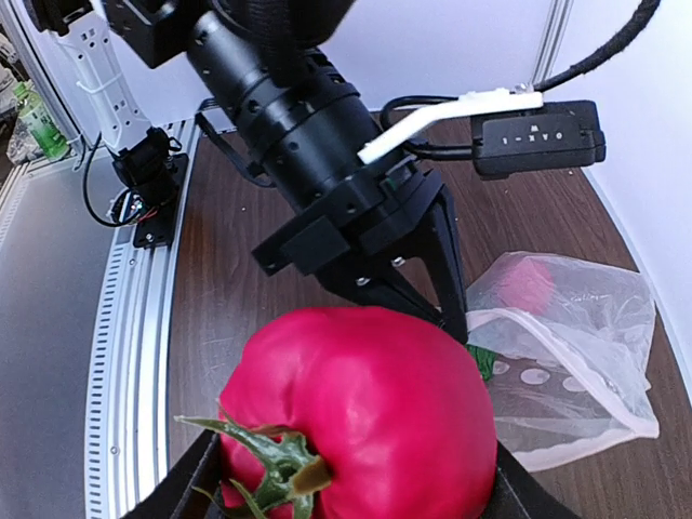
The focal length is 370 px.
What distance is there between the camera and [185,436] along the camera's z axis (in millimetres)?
361

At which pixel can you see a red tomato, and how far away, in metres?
(357,411), 0.062 metres

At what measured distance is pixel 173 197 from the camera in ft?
1.78

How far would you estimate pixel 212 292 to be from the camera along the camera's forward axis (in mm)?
463

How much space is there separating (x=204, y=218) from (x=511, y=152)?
496mm

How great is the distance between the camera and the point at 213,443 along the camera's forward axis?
0.233ft

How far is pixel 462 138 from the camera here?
24.12 inches

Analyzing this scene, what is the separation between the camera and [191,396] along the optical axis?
0.39 meters

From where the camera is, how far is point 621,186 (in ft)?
1.68

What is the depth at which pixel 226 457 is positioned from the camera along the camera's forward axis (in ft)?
0.23

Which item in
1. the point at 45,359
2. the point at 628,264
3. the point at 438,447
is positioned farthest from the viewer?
the point at 628,264

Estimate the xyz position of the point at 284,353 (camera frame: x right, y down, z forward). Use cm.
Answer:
(-1.4, 2.0, 7.5)

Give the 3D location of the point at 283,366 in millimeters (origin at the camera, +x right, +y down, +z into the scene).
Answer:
(-14, 23, 74)

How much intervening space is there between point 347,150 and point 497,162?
0.06 metres

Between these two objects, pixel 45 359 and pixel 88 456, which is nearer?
pixel 88 456

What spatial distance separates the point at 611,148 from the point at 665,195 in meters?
0.14

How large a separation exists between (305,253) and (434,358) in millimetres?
78
